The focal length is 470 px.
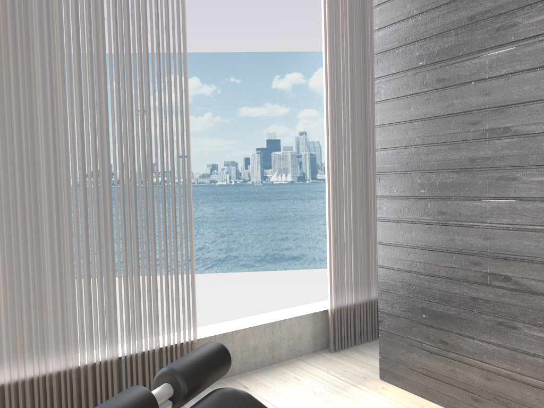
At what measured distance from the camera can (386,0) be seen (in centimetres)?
244

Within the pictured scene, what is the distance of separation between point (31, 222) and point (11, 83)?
59cm

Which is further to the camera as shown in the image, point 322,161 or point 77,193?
point 322,161

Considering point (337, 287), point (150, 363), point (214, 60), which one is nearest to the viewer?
point (150, 363)

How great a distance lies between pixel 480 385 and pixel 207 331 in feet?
4.69

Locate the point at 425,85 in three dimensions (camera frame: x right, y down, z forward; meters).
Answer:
(0.74, -0.57, 2.26)

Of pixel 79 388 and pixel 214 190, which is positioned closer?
pixel 79 388

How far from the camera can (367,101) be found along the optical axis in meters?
3.14

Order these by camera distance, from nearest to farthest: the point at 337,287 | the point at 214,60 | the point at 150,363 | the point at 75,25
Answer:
1. the point at 75,25
2. the point at 150,363
3. the point at 337,287
4. the point at 214,60

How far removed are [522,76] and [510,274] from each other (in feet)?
2.65

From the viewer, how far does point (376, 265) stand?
3267 mm

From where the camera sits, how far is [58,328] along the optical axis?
6.89ft

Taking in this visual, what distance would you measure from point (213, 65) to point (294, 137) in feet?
23.6

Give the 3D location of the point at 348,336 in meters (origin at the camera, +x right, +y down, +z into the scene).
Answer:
(0.50, 0.87, 3.10)

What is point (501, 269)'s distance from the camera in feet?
6.53

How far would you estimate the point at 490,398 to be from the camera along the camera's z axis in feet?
6.79

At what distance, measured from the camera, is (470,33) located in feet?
6.75

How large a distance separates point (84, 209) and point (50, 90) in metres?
0.54

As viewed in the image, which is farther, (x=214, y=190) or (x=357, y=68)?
(x=214, y=190)

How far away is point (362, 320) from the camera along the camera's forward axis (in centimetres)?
316

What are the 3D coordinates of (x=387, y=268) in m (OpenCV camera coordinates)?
(0.62, 0.34, 2.52)

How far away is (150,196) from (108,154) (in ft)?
0.92

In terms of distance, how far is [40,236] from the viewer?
205 cm
